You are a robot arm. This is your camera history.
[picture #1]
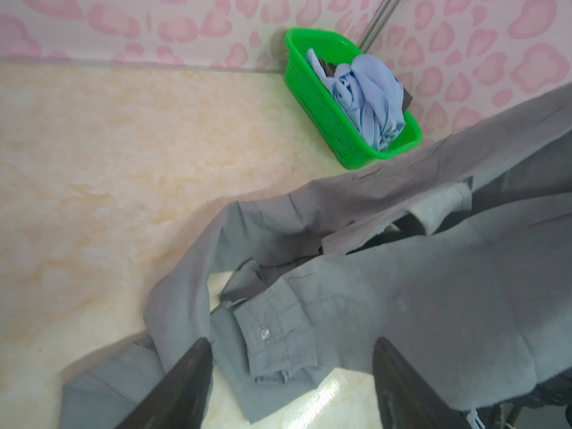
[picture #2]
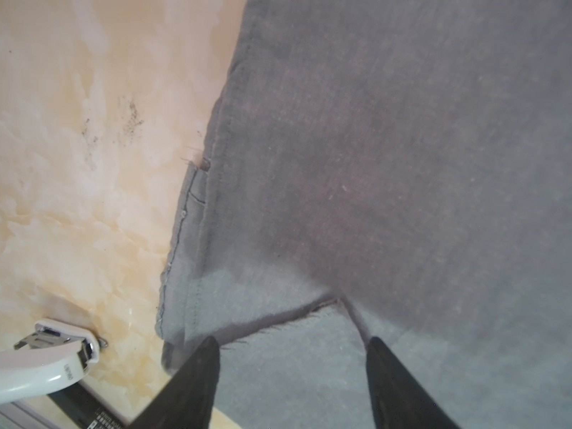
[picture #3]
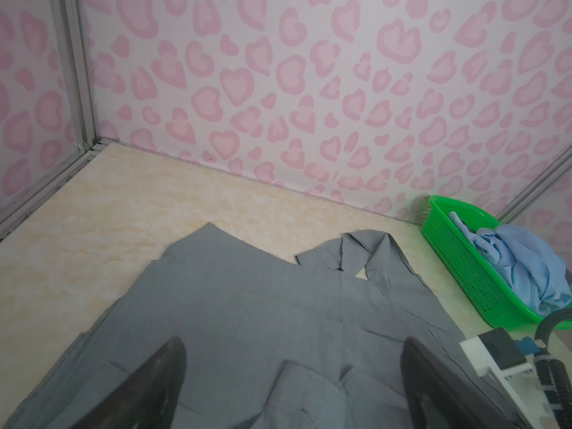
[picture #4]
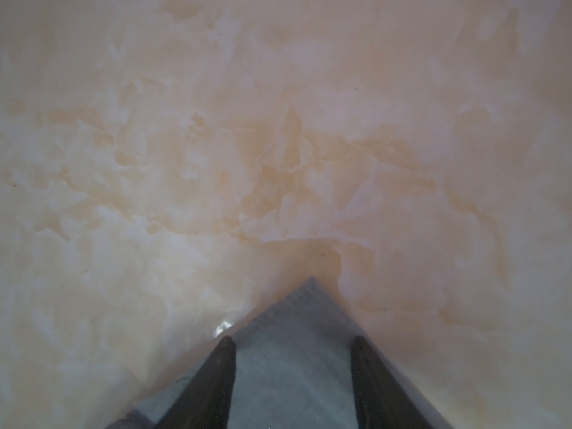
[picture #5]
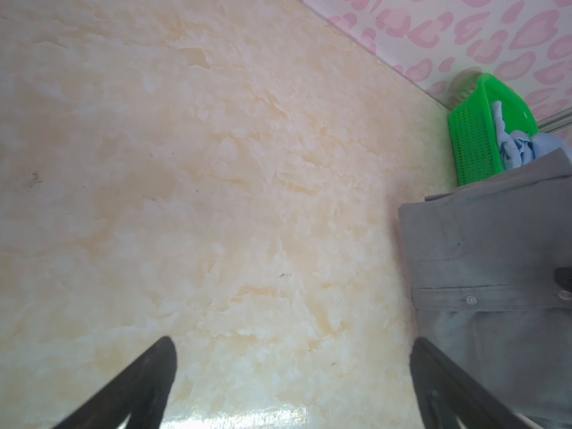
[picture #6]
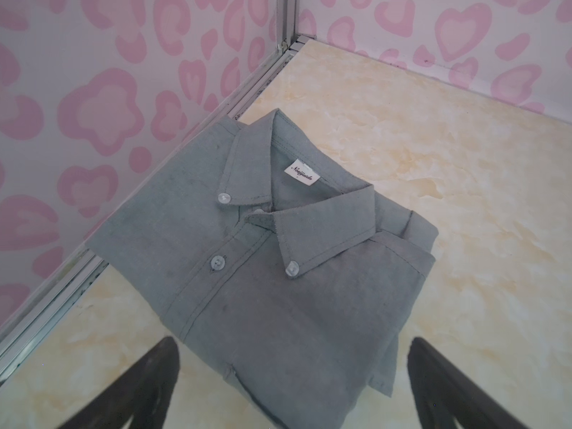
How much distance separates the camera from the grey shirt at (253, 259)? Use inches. approx. 8.8 inches
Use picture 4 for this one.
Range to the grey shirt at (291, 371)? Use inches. approx. 4.1 inches
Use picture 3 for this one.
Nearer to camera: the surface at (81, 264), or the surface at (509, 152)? the surface at (81, 264)
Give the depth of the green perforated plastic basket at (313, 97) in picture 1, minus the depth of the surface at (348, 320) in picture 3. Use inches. 5.7 inches
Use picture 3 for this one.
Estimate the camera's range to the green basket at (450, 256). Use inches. approx. 23.9 inches
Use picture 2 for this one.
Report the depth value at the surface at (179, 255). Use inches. approx. 5.1 inches
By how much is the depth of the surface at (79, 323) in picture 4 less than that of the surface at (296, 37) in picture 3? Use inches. 13.5 inches
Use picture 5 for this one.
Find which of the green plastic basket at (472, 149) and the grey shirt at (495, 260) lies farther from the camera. the green plastic basket
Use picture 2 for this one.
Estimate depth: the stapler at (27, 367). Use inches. approx. 5.8 inches
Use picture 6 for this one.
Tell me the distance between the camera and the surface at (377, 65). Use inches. approx. 16.3 inches
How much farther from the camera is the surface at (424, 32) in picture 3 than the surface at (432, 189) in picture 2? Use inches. 15.7 inches
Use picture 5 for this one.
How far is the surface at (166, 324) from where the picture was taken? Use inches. approx. 9.7 inches
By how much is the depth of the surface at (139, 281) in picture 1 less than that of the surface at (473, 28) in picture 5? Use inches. 6.9 inches
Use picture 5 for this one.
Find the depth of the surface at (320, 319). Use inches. approx. 12.6 inches
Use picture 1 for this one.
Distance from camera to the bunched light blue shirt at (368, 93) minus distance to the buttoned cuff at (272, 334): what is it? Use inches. approx. 8.0 inches
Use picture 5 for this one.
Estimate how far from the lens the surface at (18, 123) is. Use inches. approx. 9.1 inches
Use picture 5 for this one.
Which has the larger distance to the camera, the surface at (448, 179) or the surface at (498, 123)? the surface at (448, 179)
